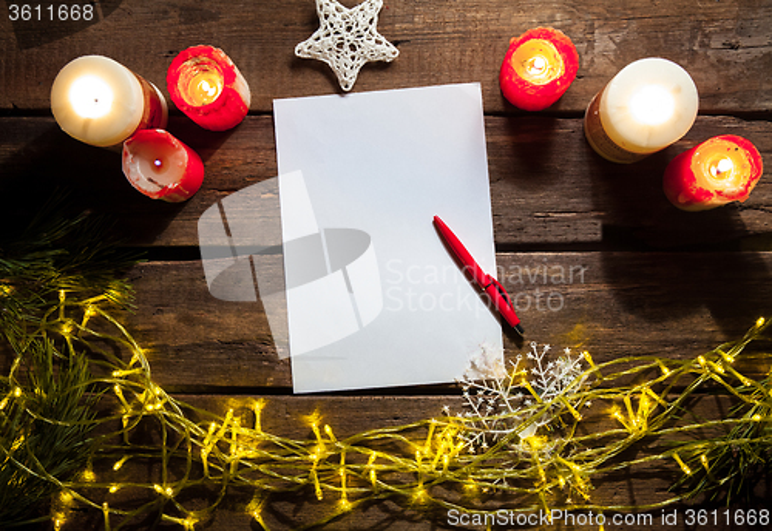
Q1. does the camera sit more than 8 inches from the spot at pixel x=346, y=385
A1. yep

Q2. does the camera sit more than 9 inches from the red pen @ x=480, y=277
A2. yep

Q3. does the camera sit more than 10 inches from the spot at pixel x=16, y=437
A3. yep

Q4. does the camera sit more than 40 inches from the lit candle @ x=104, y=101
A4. nope

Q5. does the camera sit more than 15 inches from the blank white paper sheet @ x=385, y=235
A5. yep

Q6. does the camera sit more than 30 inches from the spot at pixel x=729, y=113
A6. nope

